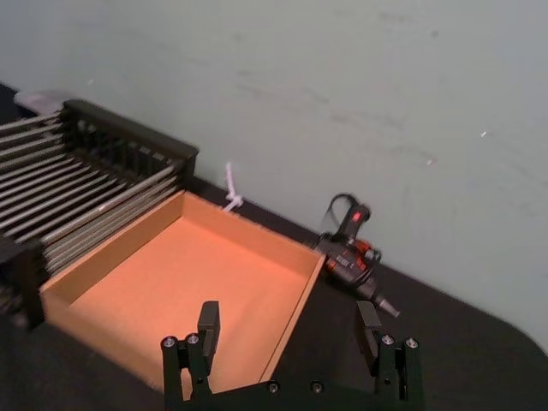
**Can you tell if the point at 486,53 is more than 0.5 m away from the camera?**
No.

